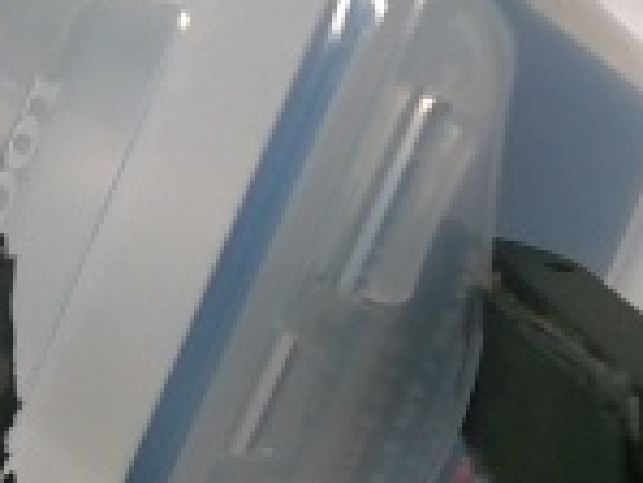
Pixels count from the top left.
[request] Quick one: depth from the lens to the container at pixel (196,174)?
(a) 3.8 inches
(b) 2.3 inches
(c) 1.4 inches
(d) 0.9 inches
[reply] a
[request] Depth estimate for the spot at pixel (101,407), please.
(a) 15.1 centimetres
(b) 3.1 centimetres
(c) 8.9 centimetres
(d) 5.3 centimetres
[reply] c
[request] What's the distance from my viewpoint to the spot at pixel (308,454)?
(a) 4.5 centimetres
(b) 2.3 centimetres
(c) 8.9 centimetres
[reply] c
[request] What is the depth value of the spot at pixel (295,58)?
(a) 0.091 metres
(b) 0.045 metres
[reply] a
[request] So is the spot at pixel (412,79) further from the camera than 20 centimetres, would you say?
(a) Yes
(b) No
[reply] b
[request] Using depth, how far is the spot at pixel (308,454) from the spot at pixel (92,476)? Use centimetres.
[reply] 2.1 centimetres.
